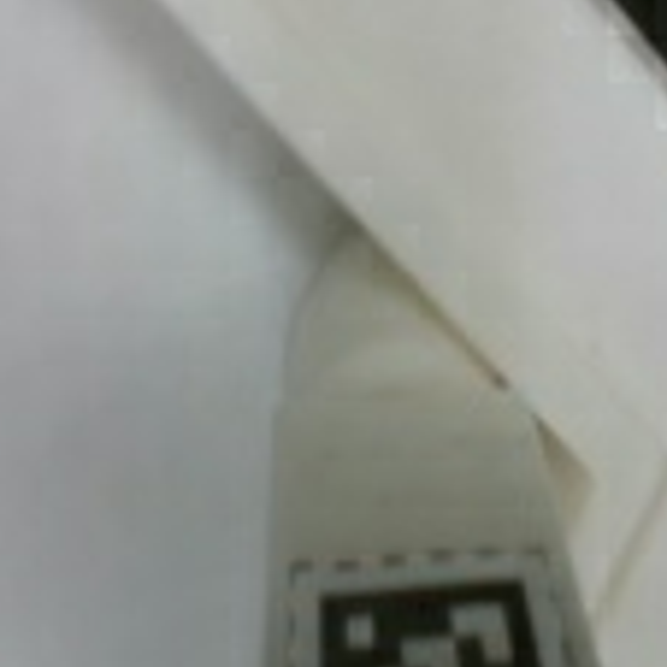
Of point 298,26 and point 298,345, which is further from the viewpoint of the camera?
point 298,345

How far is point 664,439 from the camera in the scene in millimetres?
119

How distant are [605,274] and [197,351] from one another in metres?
0.07

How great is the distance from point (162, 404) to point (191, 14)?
0.05 meters

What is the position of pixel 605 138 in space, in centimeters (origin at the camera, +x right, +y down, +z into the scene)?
(3.3, -1.3, 11.1)

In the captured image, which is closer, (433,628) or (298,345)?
(433,628)

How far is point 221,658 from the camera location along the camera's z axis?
0.531ft

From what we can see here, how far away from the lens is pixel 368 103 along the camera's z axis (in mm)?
111

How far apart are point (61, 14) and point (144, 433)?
3.9 cm

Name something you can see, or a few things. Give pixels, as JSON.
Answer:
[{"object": "leg", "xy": [433, 652]}]

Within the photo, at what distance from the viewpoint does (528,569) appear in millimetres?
89

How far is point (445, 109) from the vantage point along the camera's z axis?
0.363 ft

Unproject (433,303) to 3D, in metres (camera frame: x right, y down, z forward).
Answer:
(0.012, -0.002, 0.110)

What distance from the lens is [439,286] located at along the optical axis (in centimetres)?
11.6

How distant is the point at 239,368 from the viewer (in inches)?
5.89

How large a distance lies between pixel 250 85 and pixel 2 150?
5.1 cm

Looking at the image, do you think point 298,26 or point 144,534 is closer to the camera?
point 298,26

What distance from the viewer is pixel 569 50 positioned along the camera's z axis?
0.356 ft
